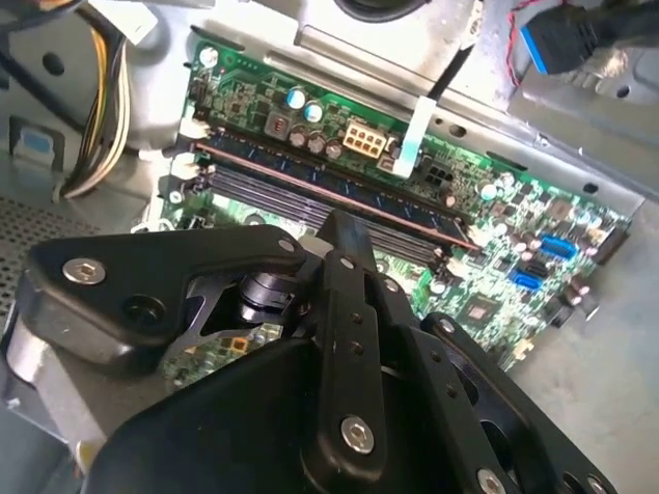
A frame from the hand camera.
Which one is closer up, point (308, 403) or point (242, 111)?
Answer:
point (308, 403)
If you stretched a string from point (337, 389) straight to point (242, 111), how long would it be, in cm?
Answer:
~16.0 centimetres
Which of point (337, 389) or point (112, 183) is the shorter distance from the camera?
Answer:
point (337, 389)
Point (405, 34) is how far from the camera, in cm?
Answer:
~19.2 centimetres
Based on this photo, what's the distance between point (405, 34) and point (633, 347), in cm?
Answer:
~19.2 centimetres
Tell me the distance from the viewpoint to point (402, 184). Answer in cm.
Answer:
~21.4 centimetres
